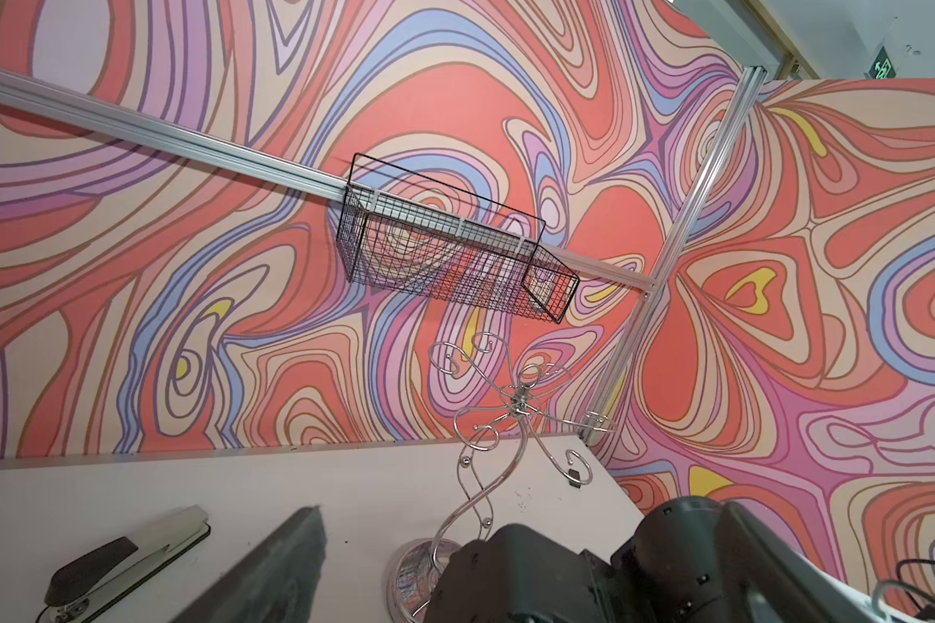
[request] Should a planner that only sees the right half of the picture be able to grasp the stapler?
[reply] no
[request] In a 1x2 grid whose cells are indexed by decreasing x, which cell contains the stapler, column 0 or column 1?
[reply] column 1
